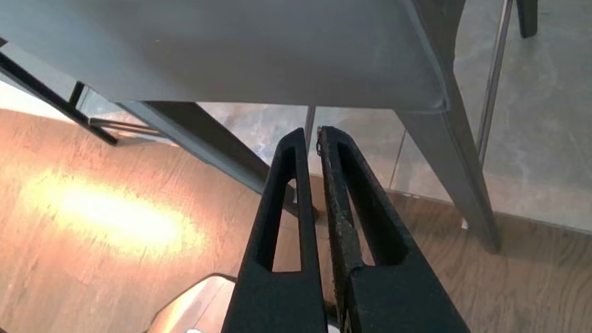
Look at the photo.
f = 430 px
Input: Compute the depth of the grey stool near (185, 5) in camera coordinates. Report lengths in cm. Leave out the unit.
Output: 23.9
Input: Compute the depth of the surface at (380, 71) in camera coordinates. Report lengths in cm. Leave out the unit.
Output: 26.0
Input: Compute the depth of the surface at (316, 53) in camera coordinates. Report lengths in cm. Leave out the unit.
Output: 25.5
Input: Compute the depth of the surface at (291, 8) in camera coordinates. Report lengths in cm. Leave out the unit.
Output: 21.9
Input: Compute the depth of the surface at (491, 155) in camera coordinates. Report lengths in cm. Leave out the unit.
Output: 79.0
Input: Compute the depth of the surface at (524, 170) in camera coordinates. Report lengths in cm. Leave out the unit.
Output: 75.5
